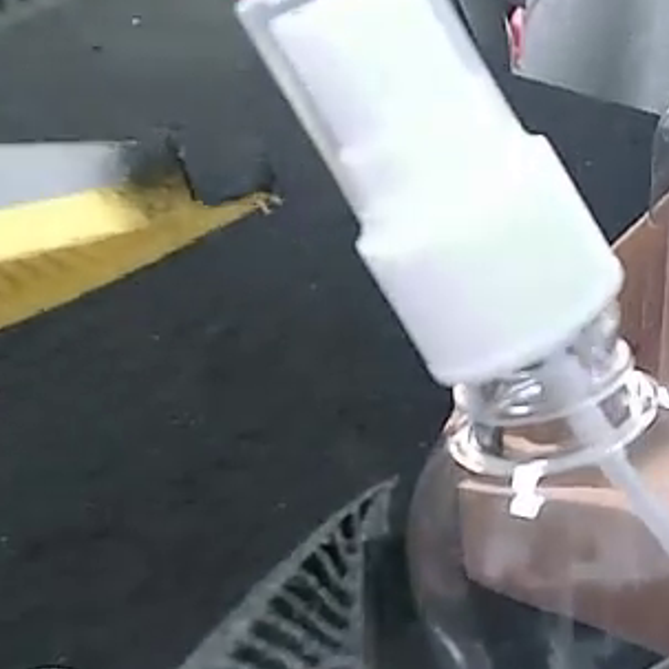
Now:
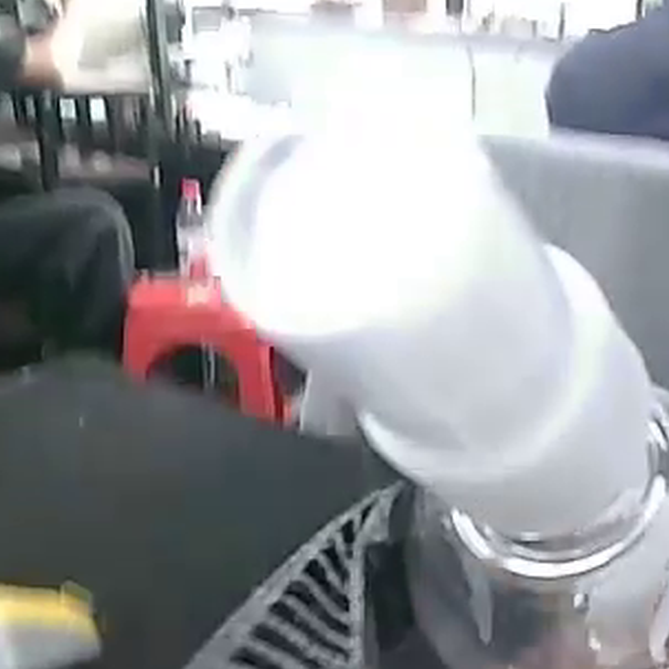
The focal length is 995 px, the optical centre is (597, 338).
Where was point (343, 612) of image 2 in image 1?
on the gripper
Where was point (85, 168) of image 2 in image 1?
out of view
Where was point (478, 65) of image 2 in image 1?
out of view
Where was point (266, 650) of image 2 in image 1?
on the gripper
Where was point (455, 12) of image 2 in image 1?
out of view
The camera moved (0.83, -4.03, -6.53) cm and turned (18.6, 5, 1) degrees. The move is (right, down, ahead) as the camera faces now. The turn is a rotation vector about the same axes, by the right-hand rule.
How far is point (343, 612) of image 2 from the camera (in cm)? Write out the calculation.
Same point in image 1: it moves with the camera, so can't triangulate
Estimated depth ≈ 10.2 cm
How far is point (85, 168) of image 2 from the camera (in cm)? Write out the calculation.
Same point in image 1: out of view, so can't triangulate
Estimated depth ≈ 182.8 cm
